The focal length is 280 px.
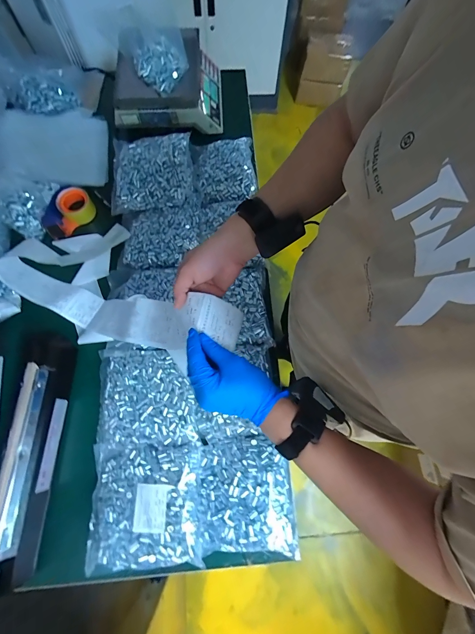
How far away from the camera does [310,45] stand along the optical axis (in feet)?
5.32

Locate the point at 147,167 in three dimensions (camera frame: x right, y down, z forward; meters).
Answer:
(-0.226, -0.373, 0.723)

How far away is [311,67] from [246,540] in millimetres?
2215

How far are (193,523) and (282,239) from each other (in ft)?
1.74

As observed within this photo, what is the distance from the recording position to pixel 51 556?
527 mm

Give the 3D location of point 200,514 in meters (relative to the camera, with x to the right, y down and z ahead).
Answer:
(-0.071, 0.381, 0.531)

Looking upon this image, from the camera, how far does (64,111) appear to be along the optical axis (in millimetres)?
869

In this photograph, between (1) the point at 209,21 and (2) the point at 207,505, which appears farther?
(1) the point at 209,21

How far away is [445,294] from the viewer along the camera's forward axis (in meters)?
0.18

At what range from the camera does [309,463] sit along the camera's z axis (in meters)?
0.33

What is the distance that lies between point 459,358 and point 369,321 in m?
0.08

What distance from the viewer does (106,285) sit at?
0.73 m

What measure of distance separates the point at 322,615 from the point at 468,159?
5.102ft

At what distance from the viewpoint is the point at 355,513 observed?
289mm

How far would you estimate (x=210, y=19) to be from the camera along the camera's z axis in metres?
1.45

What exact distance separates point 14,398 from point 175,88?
0.86 metres

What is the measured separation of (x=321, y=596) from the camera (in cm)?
108.1

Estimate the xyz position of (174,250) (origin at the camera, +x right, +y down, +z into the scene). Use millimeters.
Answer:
(-154, -159, 692)

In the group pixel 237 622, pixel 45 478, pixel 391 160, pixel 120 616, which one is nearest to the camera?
pixel 391 160

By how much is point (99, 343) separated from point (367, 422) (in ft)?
1.89

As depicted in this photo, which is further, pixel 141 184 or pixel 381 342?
pixel 141 184

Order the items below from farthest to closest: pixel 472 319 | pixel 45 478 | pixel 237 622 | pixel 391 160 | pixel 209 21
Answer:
pixel 209 21 → pixel 237 622 → pixel 45 478 → pixel 391 160 → pixel 472 319

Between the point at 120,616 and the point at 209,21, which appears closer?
the point at 120,616
